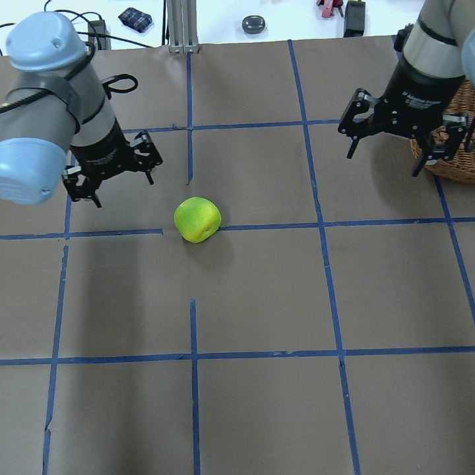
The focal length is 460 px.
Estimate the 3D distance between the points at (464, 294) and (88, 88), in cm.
72.0
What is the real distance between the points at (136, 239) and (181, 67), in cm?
43.3
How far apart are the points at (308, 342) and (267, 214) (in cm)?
25.2
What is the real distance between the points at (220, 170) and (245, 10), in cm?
55.2
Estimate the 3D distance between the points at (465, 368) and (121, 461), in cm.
57.4
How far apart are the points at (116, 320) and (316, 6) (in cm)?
97.2
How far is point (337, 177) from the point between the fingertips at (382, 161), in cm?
25.1
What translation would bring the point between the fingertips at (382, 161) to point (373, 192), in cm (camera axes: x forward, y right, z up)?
23.5, 8.6, -2.1
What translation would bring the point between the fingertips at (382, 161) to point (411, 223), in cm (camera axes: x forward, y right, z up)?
20.0, 14.1, -8.2
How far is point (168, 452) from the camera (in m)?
0.724
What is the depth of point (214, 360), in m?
0.779
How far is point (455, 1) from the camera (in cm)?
45.3
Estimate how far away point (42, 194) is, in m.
0.457
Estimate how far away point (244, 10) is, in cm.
122.6
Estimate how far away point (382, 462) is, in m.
0.707
